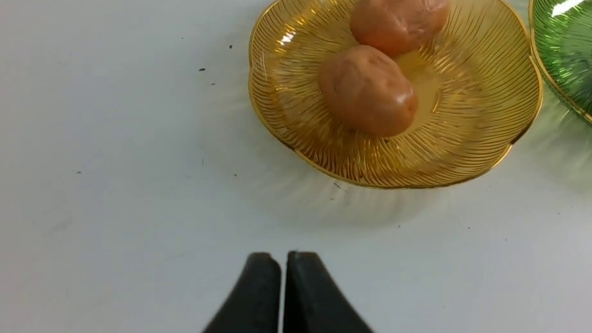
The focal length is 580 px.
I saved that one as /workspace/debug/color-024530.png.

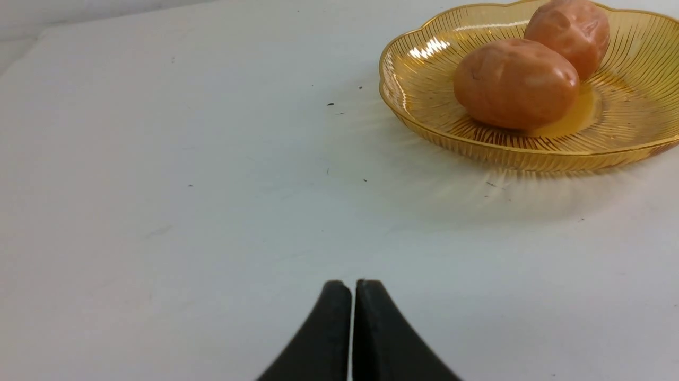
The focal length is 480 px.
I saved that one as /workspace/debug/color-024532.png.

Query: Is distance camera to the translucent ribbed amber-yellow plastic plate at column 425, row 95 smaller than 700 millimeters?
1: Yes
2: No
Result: 1
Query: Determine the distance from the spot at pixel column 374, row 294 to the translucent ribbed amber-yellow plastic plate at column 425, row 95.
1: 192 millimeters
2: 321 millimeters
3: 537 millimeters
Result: 2
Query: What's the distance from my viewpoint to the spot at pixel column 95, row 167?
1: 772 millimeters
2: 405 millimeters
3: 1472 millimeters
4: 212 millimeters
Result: 2
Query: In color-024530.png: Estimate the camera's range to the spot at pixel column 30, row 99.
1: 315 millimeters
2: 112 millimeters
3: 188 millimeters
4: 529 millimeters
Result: 4
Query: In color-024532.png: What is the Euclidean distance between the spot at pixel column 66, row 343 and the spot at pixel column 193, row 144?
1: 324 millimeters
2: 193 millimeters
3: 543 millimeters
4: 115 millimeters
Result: 2
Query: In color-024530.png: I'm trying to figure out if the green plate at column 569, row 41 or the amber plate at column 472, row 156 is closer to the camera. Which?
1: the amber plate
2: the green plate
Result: 1
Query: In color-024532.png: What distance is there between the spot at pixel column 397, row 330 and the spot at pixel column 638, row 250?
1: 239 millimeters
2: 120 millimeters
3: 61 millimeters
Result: 1
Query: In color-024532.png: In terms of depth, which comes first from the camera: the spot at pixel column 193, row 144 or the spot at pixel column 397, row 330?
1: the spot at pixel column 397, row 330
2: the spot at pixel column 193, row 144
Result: 1
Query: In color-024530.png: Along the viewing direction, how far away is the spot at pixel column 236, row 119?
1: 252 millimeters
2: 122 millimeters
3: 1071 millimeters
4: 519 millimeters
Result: 4
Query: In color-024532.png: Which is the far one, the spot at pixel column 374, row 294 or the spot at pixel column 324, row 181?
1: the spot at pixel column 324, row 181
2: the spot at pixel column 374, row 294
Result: 1
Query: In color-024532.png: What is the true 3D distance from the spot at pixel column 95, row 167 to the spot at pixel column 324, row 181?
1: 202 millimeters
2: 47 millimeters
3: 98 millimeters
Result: 1
